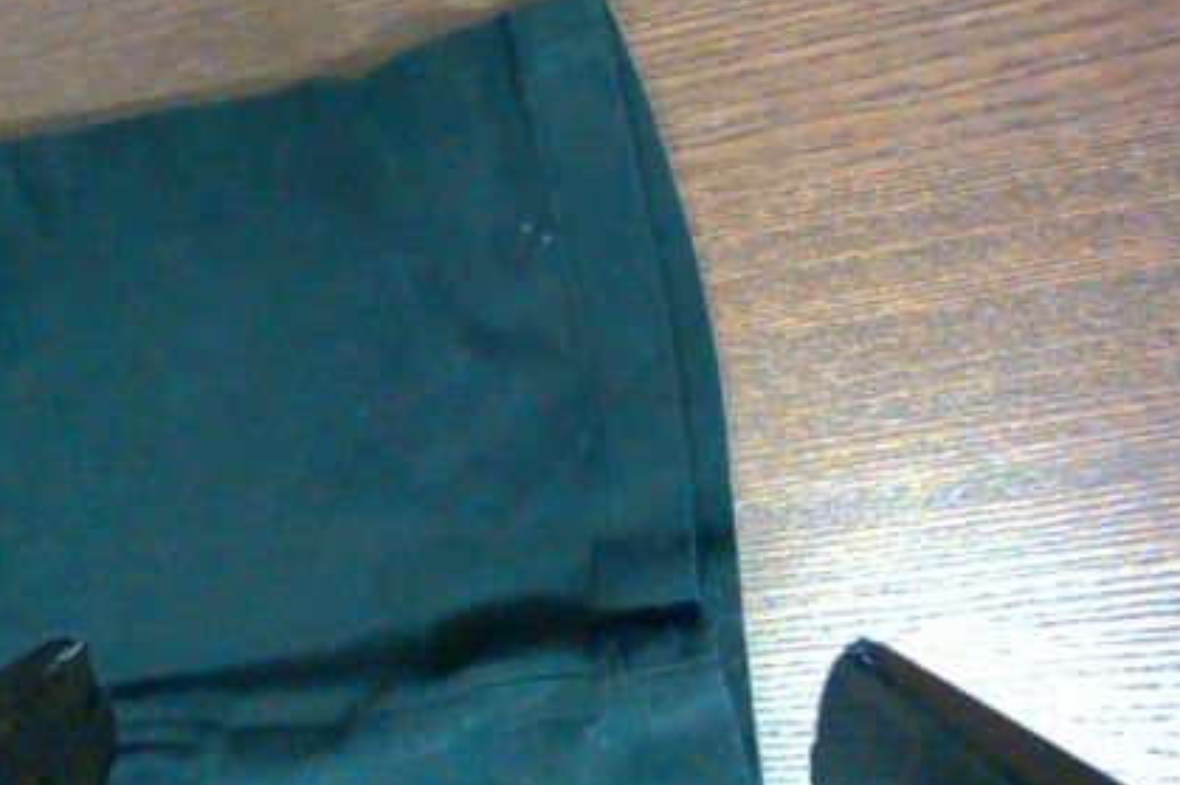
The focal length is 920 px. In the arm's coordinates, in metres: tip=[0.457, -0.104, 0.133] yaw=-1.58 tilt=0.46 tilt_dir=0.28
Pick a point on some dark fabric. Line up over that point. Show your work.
Dark fabric: at (204, 386)
Going straight down, the gripper lands at: (541, 503)
Offset right in the picture ≈ -0.090 m
Offset up in the picture ≈ 0.028 m
Picture right, in the arm's axes = (cos(yaw), sin(yaw)) = (cos(-1.58), sin(-1.58)) = (-0.009, -1.000)
Picture up, in the arm's axes = (-sin(yaw), cos(yaw)) = (1.000, -0.009)
Move = offset right × picture right + offset up × picture up = -0.090 × (-0.009, -1.000) + 0.028 × (1.000, -0.009) = (0.029, 0.090) m
Goal = tip + move = (0.457, -0.104) + (0.029, 0.090) = (0.486, -0.014) m
Distance to move = √(0.029² + 0.090²) = 0.095 m
Lined up before moving (within 0.02 m)? 0.095 ≥ 0.02, so no
